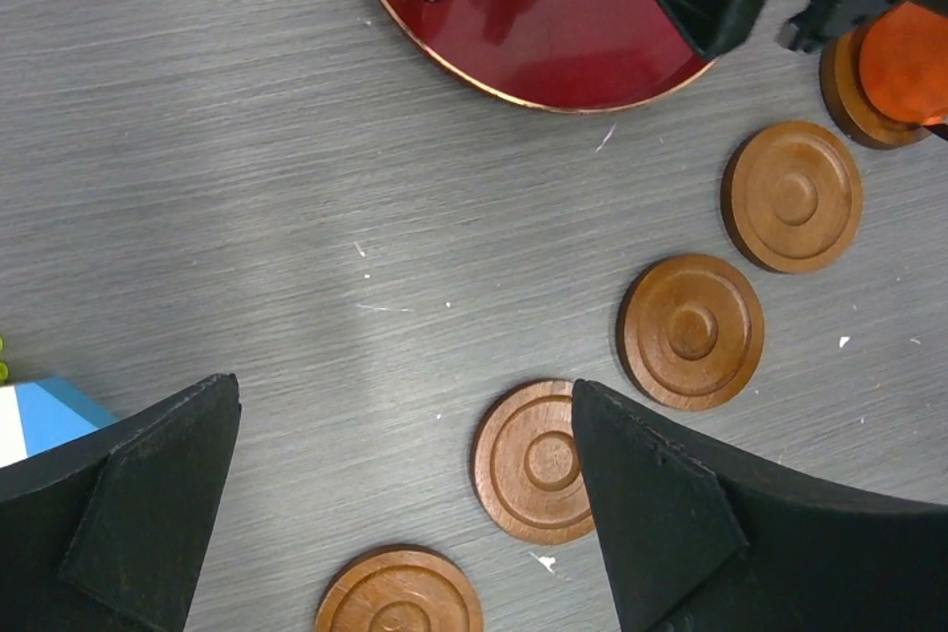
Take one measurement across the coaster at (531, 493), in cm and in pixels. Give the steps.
Physical size ≈ 10.3 cm
Opposite edges: (516, 390), (540, 543)
Apparent size = √((540 − 516)² + (543 − 390)²) = 155 px
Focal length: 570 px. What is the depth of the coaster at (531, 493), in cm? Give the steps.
Distance = focal length × physical size / apparent size = 570 × 10.3 / 155 = 37.9 cm
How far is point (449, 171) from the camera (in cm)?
37.2
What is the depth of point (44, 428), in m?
0.30
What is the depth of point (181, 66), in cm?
34.2
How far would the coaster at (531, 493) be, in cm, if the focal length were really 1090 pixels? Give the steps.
Distance = focal length × physical size / apparent size = 1090 × 10.3 / 155 = 72.4 cm
